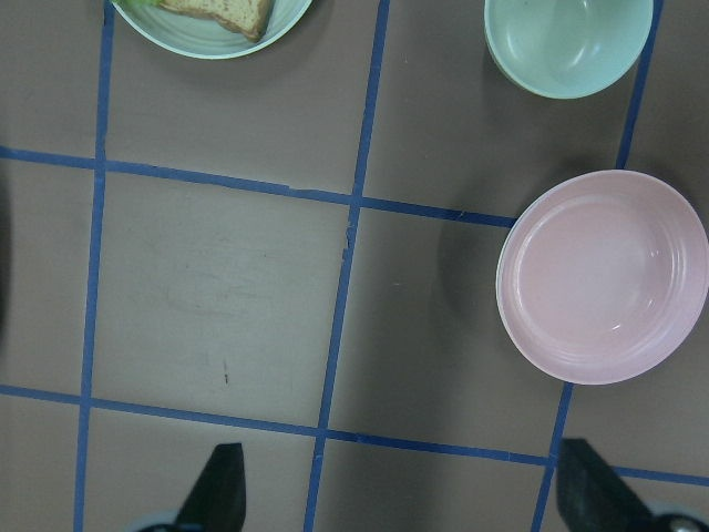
[request] How far off is the spot at pixel (494, 29) from the spot at pixel (71, 421)?
A) 0.285 meters
B) 0.557 meters
[reply] B)
[request] Estimate depth: the spot at pixel (559, 386).
A) 0.990 meters
B) 0.522 meters
[reply] B)
[request] Give me the direct distance from the spot at pixel (454, 244) to the spot at pixel (559, 386).
A) 0.269 meters
B) 0.184 meters
[reply] B)
